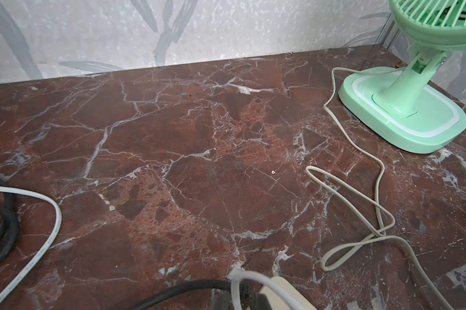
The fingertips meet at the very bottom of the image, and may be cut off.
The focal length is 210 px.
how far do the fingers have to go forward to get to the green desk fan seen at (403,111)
About 30.5 centimeters, forward only.

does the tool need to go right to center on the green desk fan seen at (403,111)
Yes

